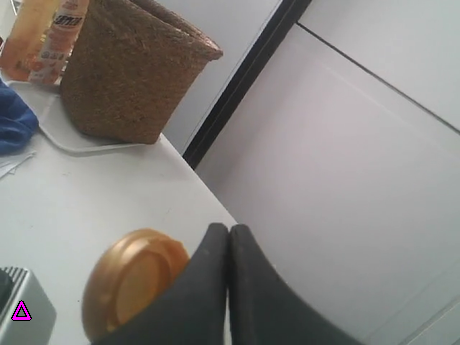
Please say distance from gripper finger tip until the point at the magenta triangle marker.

75 mm

